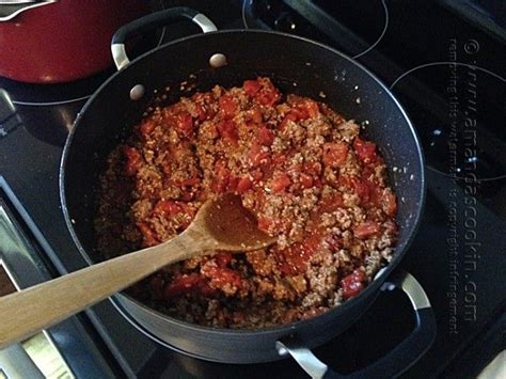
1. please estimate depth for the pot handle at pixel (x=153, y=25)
94.6 cm
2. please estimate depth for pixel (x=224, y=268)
89.2 cm
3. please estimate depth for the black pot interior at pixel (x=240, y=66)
99.4 cm
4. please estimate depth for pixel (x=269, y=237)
91.1 cm
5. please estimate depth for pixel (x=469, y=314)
90.5 cm
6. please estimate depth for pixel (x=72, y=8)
93.0 cm
